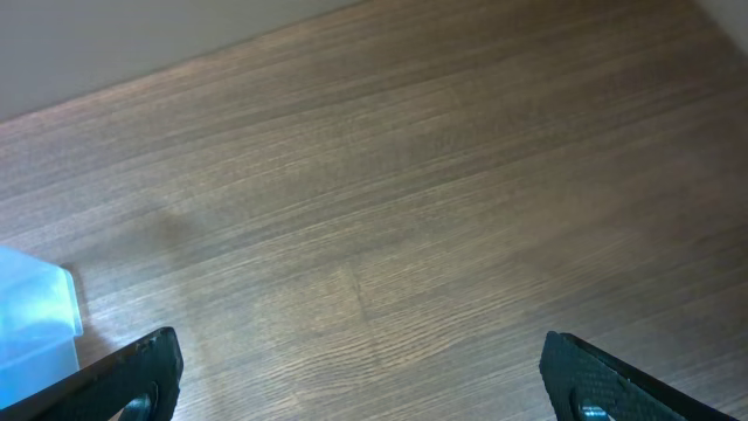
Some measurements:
**Question:** The container at (x=40, y=315): still ahead of the fingertips after they advance 7 centimeters in the direction they face?
A: No B: Yes
**Answer:** B

**Question:** Which side of the fingers is the container at (x=40, y=315) on, and how far over?
A: right: 27.1 centimeters B: left: 27.1 centimeters
**Answer:** B

